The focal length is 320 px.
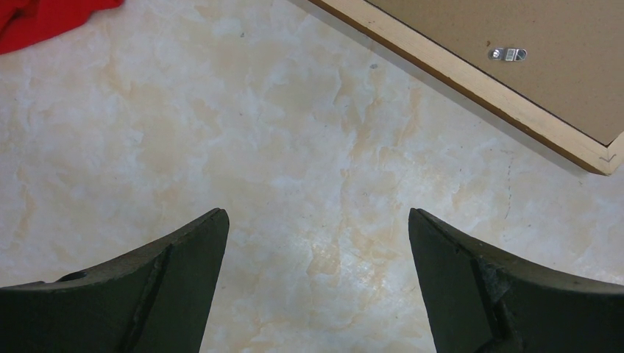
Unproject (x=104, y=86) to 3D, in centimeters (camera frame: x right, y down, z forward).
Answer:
(-18.9, -8.0, 28.0)

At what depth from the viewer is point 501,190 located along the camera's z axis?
0.825ft

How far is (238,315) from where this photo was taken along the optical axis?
300 millimetres

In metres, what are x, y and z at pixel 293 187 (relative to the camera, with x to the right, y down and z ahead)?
(-0.020, 0.010, 0.273)

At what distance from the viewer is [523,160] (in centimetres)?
24.6

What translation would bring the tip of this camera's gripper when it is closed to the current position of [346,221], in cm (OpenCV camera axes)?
(2.5, 1.9, 12.3)

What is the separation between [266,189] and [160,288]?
0.190 m

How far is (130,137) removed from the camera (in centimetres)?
28.5

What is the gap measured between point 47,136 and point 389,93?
0.315 metres

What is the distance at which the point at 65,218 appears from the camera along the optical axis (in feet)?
1.010

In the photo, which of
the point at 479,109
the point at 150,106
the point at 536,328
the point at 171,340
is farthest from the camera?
the point at 150,106

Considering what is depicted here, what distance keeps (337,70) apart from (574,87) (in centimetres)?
17.0

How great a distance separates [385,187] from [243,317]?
182 mm

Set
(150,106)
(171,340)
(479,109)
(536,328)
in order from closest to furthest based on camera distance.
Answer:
(536,328), (171,340), (479,109), (150,106)

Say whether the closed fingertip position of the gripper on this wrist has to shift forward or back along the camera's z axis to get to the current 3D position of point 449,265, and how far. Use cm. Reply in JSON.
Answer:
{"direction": "back", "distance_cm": 4.5}

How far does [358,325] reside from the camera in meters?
0.286

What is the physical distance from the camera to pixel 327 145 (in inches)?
10.37

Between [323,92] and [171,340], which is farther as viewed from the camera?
[323,92]

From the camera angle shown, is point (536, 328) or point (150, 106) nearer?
point (536, 328)

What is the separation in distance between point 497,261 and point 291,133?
7.91 inches

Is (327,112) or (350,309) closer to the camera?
(327,112)

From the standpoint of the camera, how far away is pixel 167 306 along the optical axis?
0.301 ft

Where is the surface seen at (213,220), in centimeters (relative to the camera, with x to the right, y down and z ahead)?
(-4.3, 1.9, 13.2)

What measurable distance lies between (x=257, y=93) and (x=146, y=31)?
4.34 inches

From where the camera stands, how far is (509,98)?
0.227 m

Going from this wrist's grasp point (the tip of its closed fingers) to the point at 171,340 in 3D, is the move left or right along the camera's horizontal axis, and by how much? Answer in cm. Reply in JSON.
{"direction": "left", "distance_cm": 4.4}

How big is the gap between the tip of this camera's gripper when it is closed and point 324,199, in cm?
12.2
